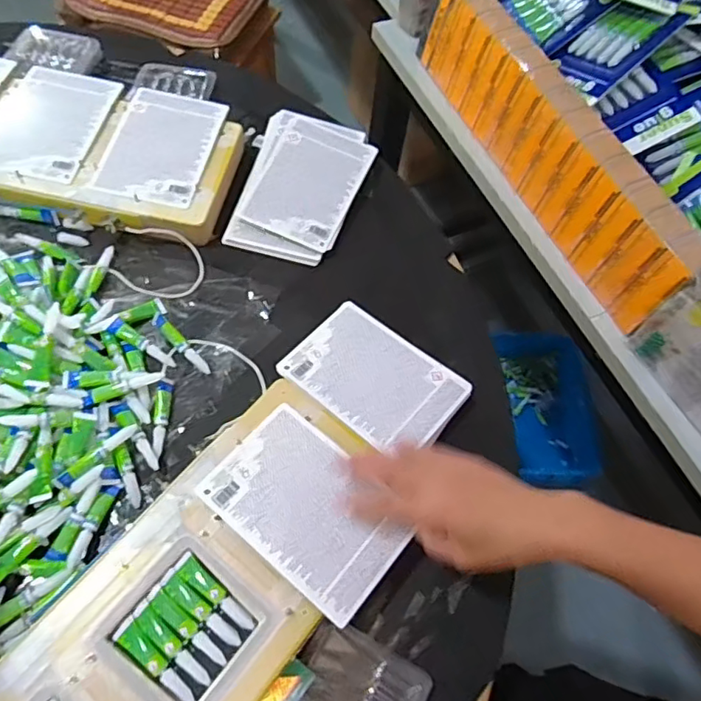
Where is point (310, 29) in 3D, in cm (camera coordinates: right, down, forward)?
(-15.4, -122.7, 216.8)

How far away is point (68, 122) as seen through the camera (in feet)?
2.184

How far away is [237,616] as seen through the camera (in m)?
0.459

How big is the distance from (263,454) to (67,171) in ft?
1.322

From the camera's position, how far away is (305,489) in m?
0.496

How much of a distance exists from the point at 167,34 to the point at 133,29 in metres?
0.069

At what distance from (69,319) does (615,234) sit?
571 millimetres

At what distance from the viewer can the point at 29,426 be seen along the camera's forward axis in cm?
51.2

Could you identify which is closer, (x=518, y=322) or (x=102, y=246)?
(x=102, y=246)

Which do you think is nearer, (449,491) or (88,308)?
(449,491)

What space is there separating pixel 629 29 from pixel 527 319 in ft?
3.169

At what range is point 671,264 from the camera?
56.0cm

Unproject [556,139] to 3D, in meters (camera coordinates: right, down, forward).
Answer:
(0.238, -0.243, 0.653)

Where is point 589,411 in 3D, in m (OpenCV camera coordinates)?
(0.591, 0.151, 1.404)

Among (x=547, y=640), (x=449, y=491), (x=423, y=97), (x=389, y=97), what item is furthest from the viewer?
(x=547, y=640)

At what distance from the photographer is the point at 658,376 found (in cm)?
61.2

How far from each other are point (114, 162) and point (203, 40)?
52.8 centimetres

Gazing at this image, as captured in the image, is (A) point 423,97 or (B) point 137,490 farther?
(A) point 423,97

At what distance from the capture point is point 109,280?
2.044ft

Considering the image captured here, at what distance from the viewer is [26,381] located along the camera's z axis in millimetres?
524

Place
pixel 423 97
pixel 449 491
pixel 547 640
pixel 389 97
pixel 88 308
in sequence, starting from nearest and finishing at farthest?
pixel 449 491
pixel 88 308
pixel 423 97
pixel 389 97
pixel 547 640

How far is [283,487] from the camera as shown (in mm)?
496

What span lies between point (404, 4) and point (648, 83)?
382mm
